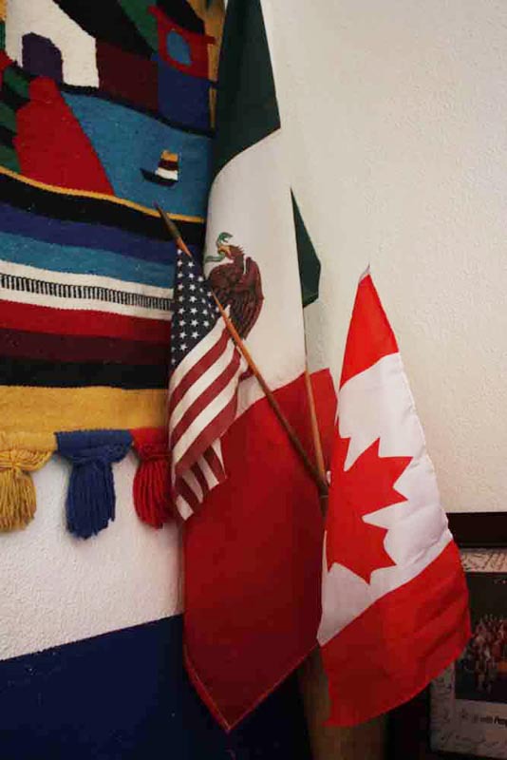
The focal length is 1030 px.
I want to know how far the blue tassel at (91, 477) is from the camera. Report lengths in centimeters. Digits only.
101.5
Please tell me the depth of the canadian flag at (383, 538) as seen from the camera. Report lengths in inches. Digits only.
39.1
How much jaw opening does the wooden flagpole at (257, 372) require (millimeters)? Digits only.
9
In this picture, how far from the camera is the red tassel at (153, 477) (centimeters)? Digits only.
107.8
